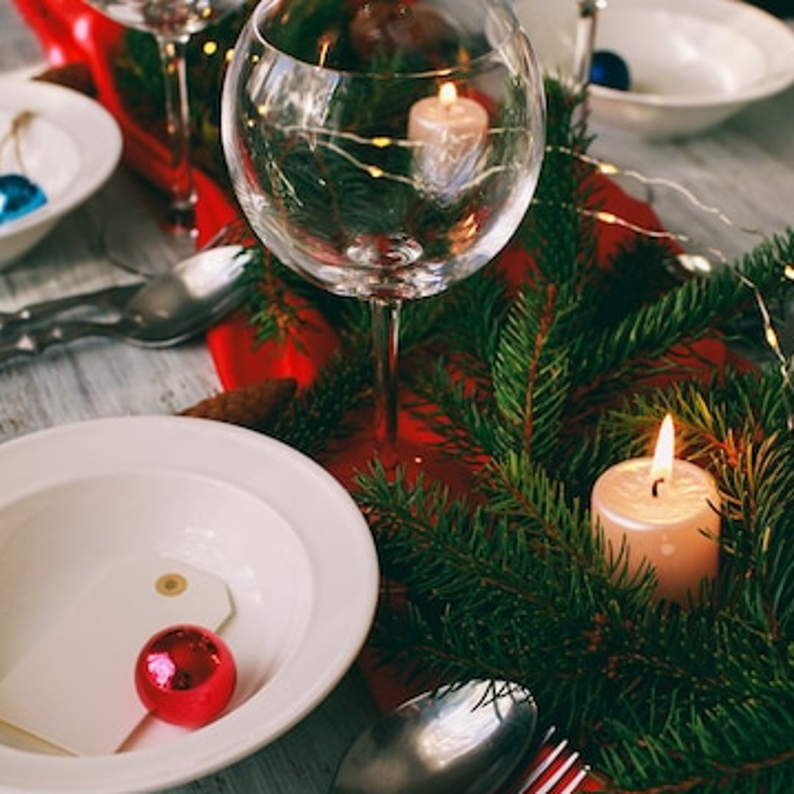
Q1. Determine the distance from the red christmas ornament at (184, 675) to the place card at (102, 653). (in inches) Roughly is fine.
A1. Approx. 2 inches.

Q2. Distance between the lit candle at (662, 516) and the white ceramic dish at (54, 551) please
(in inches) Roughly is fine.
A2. Approx. 10 inches.

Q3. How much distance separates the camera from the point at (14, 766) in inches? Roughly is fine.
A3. Approx. 27 inches.

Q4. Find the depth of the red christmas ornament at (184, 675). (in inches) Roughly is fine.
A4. Approx. 29 inches.

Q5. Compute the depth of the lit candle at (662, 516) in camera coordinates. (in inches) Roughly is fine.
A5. Approx. 30 inches.

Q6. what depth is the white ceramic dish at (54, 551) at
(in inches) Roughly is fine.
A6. Approx. 32 inches.

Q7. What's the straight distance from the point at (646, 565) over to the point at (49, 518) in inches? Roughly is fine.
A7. Approx. 10 inches.

